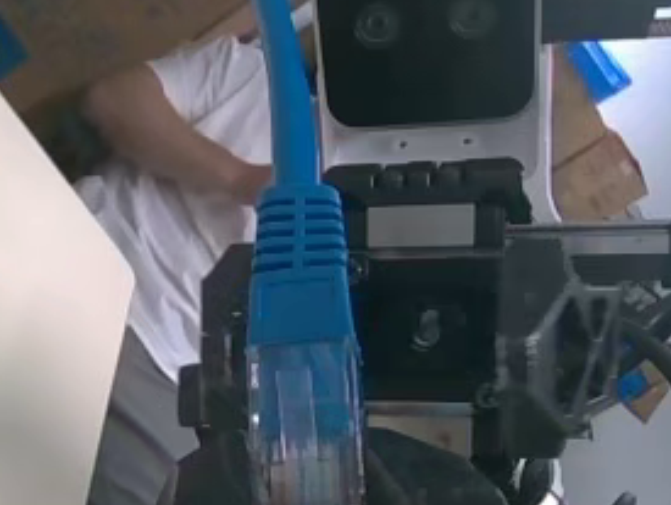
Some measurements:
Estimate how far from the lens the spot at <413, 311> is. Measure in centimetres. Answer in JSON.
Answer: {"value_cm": 18.5}
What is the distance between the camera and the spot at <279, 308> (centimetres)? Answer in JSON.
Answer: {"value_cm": 10.5}
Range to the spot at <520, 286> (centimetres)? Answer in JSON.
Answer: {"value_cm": 16.4}
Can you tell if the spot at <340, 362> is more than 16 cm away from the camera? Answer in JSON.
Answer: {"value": false}
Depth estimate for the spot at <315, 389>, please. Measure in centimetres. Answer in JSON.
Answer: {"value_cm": 9.8}
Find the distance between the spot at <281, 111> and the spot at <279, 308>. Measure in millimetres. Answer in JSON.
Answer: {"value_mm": 31}
